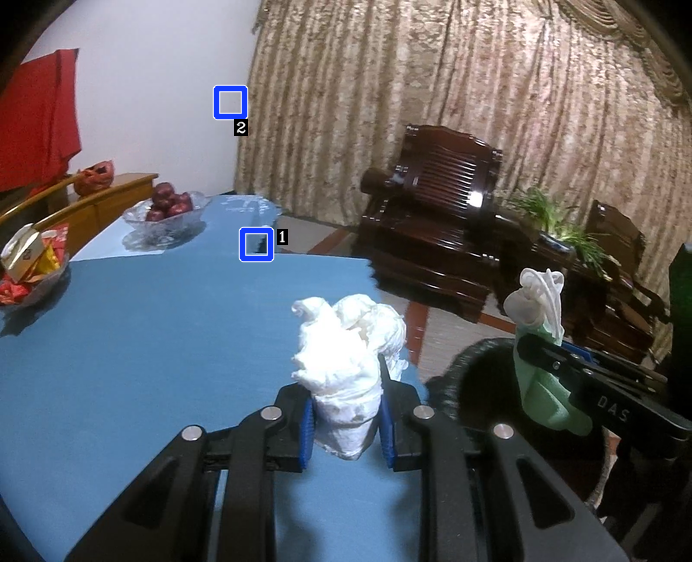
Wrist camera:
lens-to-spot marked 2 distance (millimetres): 1737
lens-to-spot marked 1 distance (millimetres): 809
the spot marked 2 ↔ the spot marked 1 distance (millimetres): 1952
